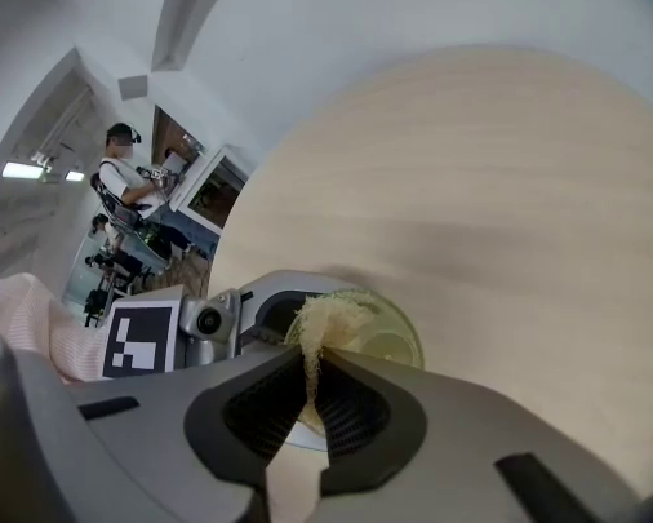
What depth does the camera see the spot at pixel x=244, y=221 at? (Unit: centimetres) 40.2 cm
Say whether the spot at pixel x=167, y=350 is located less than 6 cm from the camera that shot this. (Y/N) N
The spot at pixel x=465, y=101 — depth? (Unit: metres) 0.227 m
